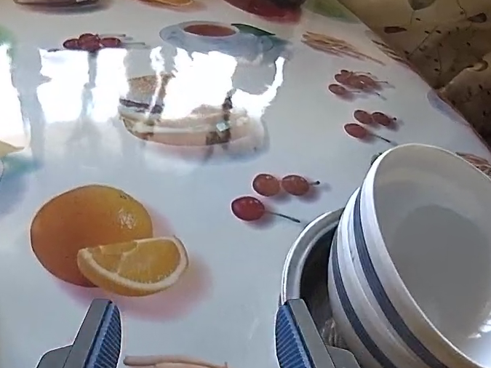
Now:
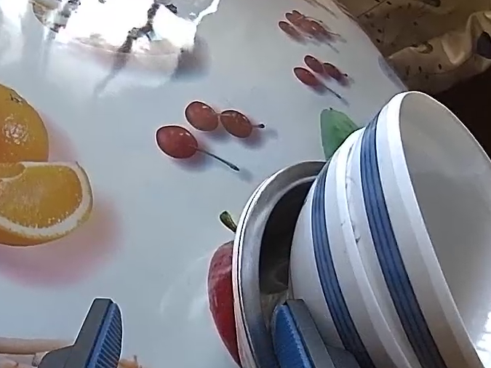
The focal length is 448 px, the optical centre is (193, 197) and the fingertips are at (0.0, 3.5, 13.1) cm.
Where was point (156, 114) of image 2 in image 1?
[230, 190]
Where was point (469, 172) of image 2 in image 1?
[477, 197]
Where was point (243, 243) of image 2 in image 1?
[289, 277]
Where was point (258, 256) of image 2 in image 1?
[300, 285]
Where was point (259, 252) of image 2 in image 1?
[300, 282]
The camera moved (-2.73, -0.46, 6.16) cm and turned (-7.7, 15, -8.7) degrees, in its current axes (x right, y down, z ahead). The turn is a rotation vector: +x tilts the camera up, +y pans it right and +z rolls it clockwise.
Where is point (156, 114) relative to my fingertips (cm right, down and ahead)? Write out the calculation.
Match in image 1: (230, 190)
Lens distortion: small
With the camera's turn undone = (230, 190) rotated by (7.7, -15, 8.7) degrees = (117, 125)
Disparity in x = 117 - 156 = -39 px
Pixels from centre = 117 - 193 = -76 px
Depth = (focal length * move right - pixels from centre * move ahead) / disparity = (448 * (-2.73) - (-76) * 6.16) / (-39) = (-1223.04 - (-468.16)) / (-39) = -754.88 / (-39) = 19.4 cm
Right of the camera = (x - centre x) * depth / focal length = (156 - 193) * 19.4 / 448 = -1.6 cm
Down from the camera = (y - centre y) * depth / focal length = (114 - 197) * 19.4 / 448 = -3.6 cm
From the fingertips = (right, down, depth) - fingertips = (-1.6, -3.6, 19.4) - (0.0, 3.5, 13.1) = (-1.6, -7.1, 6.3) cm
Would the fingertips close on that exact spot? no
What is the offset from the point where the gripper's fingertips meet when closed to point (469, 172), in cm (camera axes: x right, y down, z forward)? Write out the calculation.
Match in image 1: (477, 197)
Lens distortion: large, but it mostly cancels out here
With the camera's turn undone = (477, 197) rotated by (7.7, -15, 8.7) degrees = (335, 170)
Disparity in x = 335 - 469 = -134 px
Pixels from centre = 335 - 193 = 142 px
Depth = (focal length * move right - pixels from centre * move ahead) / disparity = (448 * (-2.73) - 142 * 6.16) / (-134) = (-1223.04 - 874.72) / (-134) = -2097.76 / (-134) = 15.7 cm
Right of the camera: about 11.2 cm
Down from the camera: about -1.0 cm
From the fingertips = (right, down, depth) - fingertips = (11.2, -1.0, 15.7) - (0.0, 3.5, 13.1) = (11.2, -4.5, 2.6) cm
Would the fingertips close on that exact spot? no
